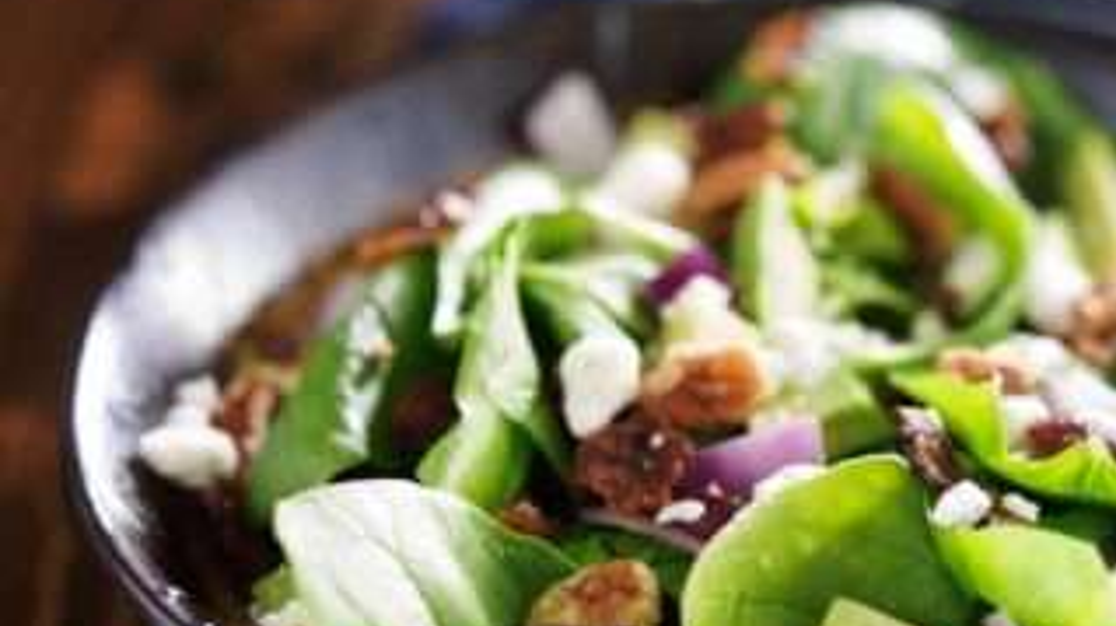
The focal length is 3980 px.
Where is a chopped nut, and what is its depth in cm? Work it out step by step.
Location: (596, 603)
Edges: (526, 624), (655, 585)
Apparent span = sqrt((655 - 526)**2 + (624 - 585)**2) = 135 px
Actual span ~ 1.9 cm
Depth = focal length * actual span / apparent span = 3980 * 1.9 / 135 = 56.0 cm
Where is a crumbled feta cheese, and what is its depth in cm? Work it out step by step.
Location: (1054, 281)
Edges: (1051, 330), (1058, 222)
Apparent span = sqrt((1058 - 1051)**2 + (330 - 222)**2) = 108 px
Actual span ~ 1.8 cm
Depth = focal length * actual span / apparent span = 3980 * 1.8 / 108 = 66.3 cm
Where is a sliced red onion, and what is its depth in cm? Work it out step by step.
Location: (753, 459)
Edges: (680, 487), (820, 431)
Apparent span = sqrt((820 - 680)**2 + (487 - 431)**2) = 151 px
Actual span ~ 2.2 cm
Depth = focal length * actual span / apparent span = 3980 * 2.2 / 151 = 58.0 cm
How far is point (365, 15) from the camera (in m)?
0.834
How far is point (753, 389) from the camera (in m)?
0.596
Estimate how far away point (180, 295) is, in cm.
64.5
